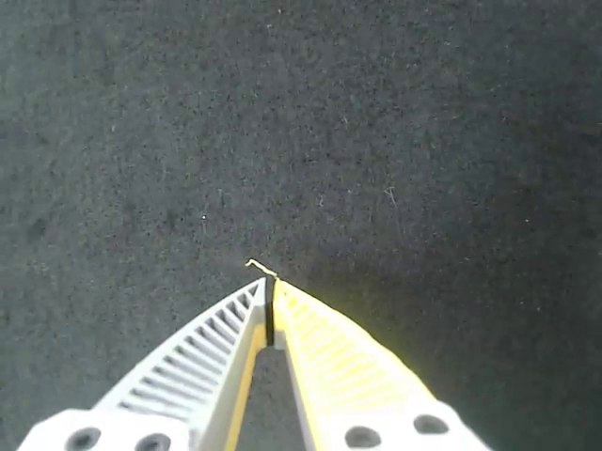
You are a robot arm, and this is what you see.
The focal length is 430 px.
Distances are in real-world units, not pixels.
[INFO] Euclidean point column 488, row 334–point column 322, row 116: 9.4 centimetres
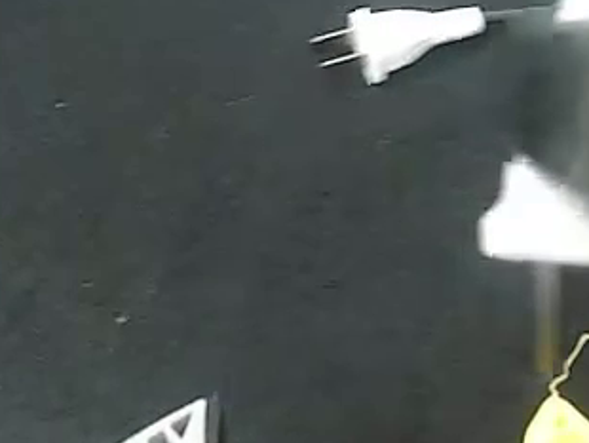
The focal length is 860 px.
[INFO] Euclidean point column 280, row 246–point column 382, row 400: 5.7 centimetres
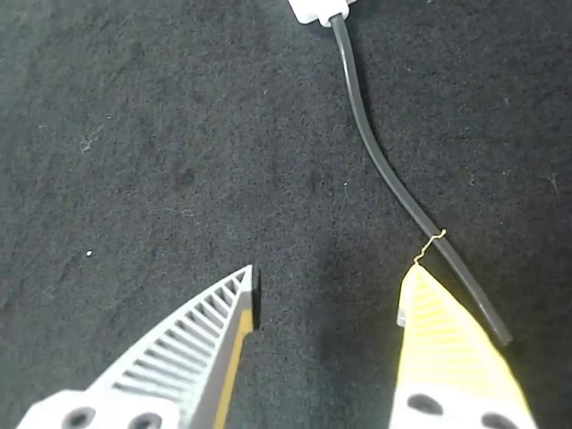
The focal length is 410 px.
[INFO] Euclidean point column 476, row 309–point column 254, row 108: 11.5 centimetres
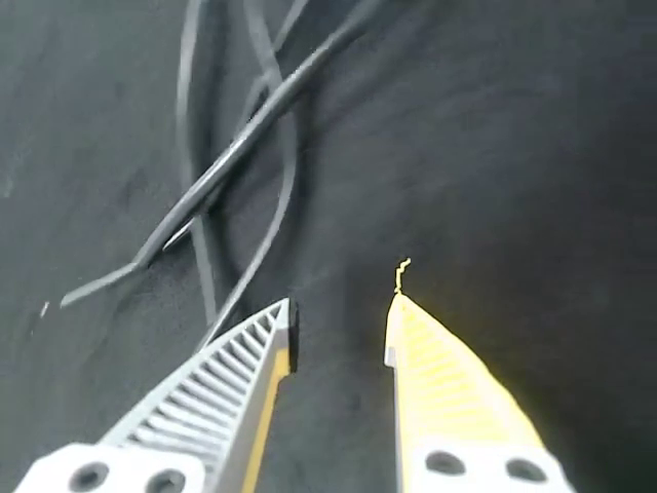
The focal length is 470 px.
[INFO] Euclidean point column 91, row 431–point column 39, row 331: 4.2 centimetres
